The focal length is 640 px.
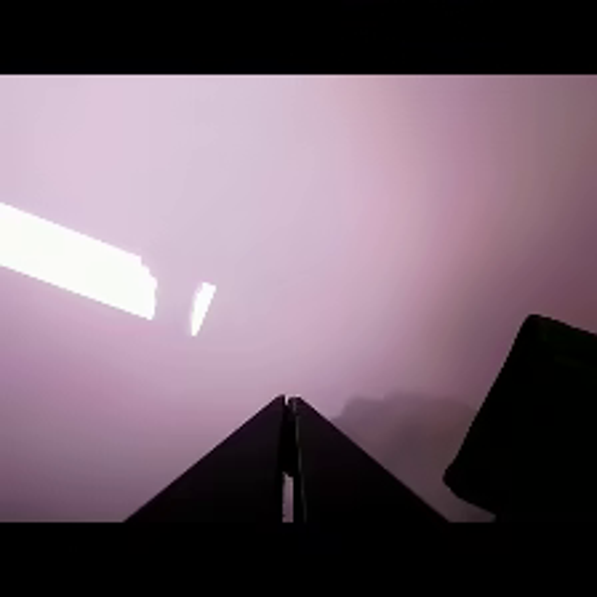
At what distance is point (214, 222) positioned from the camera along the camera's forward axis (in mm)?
409

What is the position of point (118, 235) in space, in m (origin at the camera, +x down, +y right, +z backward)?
(-0.046, -0.101, -0.403)

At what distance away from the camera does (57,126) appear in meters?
0.38

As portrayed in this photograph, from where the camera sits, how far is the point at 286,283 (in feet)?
1.39

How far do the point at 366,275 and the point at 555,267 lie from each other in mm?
136

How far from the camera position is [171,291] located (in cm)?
41.6

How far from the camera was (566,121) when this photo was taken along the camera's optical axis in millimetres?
417

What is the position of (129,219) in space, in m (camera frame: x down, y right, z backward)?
(-0.056, -0.094, -0.402)

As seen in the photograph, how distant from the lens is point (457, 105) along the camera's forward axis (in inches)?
15.86

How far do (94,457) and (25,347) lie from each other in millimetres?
89

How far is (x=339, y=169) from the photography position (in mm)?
410

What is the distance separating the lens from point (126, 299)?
0.41 metres

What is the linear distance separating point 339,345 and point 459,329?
8.6 cm

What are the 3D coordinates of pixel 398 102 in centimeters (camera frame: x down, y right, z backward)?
(-12.8, 7.5, -39.7)

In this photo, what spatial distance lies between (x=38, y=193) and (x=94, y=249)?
0.05 metres

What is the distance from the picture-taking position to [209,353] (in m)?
0.43

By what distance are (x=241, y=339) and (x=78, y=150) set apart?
157 millimetres

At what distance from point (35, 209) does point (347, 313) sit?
0.21 m
